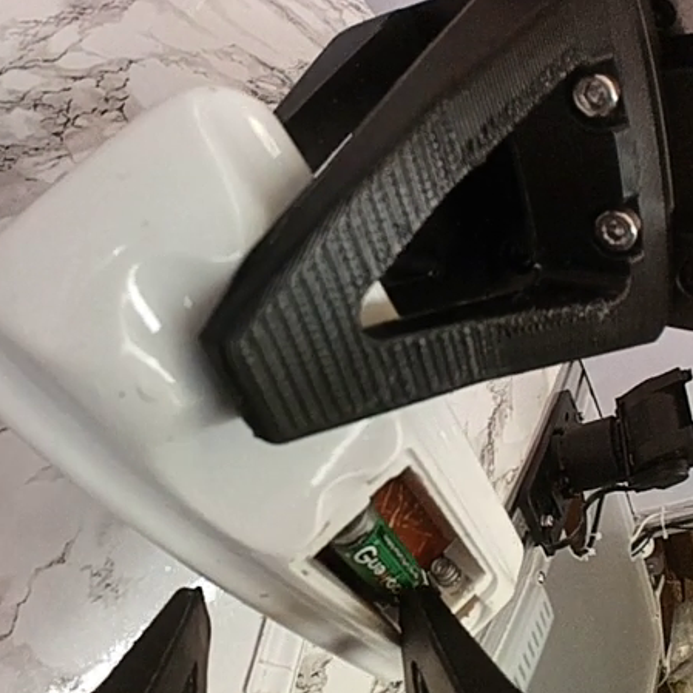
Q: To center the battery at (366, 545) on the gripper's axis, what sideways and vertical motion is required? [mm] Just the number. Positive means left and up.
A: -10, 23
